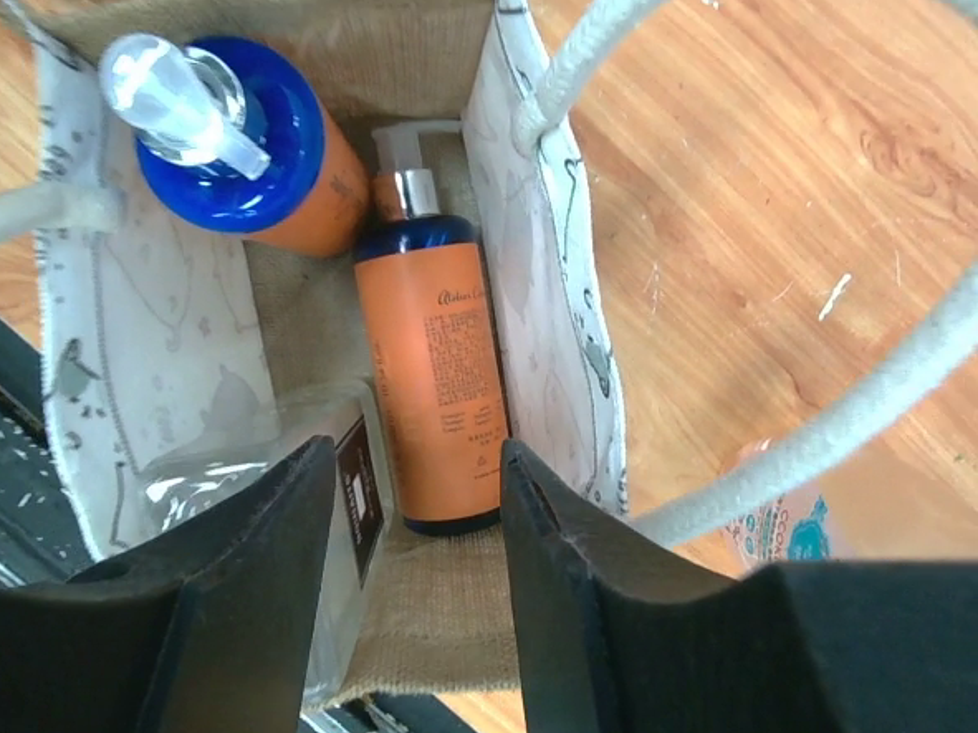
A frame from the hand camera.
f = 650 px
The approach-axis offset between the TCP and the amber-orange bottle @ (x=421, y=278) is 12.1cm.
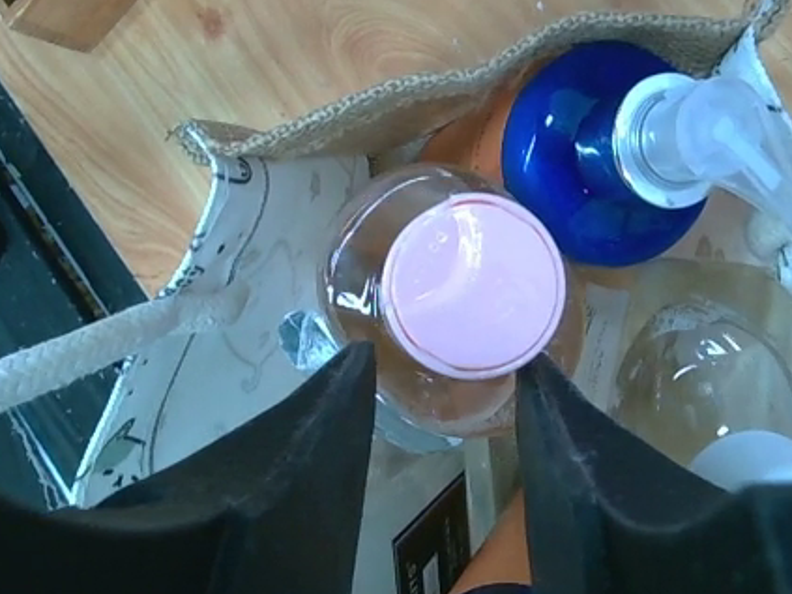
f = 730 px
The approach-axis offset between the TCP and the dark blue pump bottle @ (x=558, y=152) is 5.0cm.
